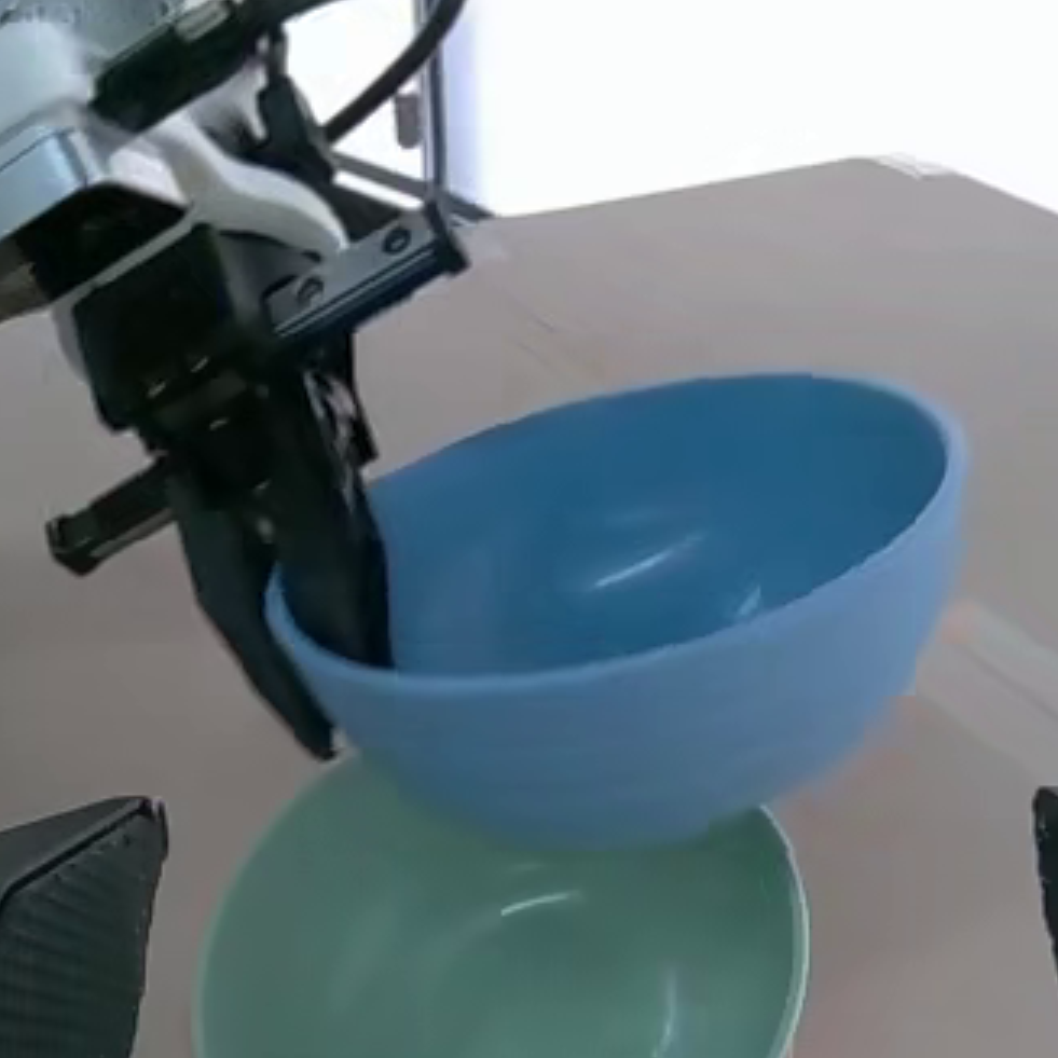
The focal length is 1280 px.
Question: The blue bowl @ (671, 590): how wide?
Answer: Approx. 122 millimetres

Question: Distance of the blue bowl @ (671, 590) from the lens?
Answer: Approx. 326 millimetres

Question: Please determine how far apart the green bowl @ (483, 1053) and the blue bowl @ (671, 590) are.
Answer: Approx. 124 millimetres

